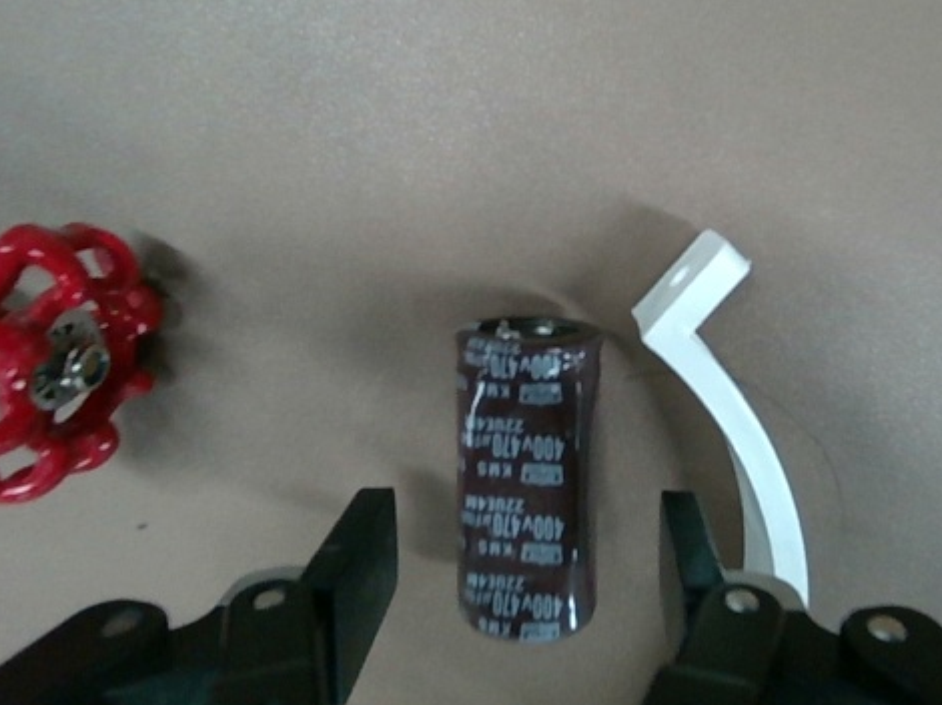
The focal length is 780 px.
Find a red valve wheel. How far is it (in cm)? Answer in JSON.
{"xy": [33, 359], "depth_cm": 12.7}
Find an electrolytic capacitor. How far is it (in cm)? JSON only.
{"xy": [526, 479], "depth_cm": 15.2}
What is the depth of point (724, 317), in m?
0.177
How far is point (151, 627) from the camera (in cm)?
10.7
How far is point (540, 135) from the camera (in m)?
0.170
